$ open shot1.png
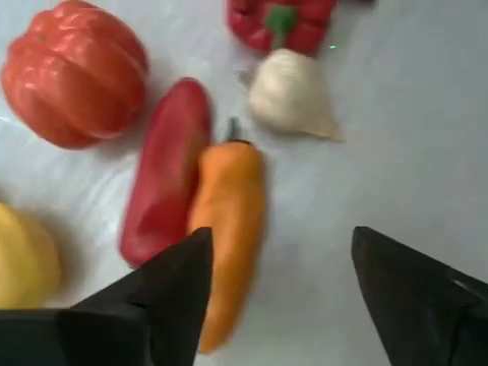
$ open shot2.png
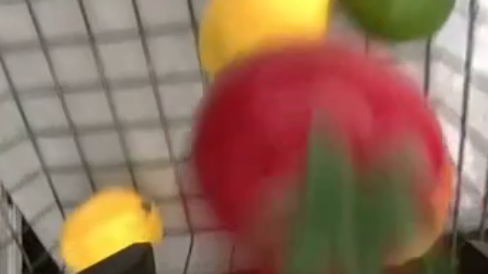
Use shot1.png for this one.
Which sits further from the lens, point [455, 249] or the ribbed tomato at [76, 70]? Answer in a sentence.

Checking the ribbed tomato at [76, 70] against point [455, 249], the farther from the camera turns out to be point [455, 249].

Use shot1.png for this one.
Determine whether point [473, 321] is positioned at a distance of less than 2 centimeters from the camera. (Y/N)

N

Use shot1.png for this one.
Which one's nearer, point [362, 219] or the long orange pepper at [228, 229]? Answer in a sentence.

Measured from the camera, the closer of point [362, 219] and the long orange pepper at [228, 229] is the long orange pepper at [228, 229].

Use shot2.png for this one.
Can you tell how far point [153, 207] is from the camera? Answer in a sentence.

The distance between the lens and point [153, 207] is 28.1 centimeters.

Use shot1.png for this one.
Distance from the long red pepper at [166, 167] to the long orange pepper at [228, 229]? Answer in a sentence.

distance from the long orange pepper at [228, 229] to the long red pepper at [166, 167] is roughly 4.9 centimeters

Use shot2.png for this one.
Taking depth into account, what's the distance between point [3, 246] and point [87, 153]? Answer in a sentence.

Point [87, 153] lies at a distance from point [3, 246] of about 7.6 centimeters.

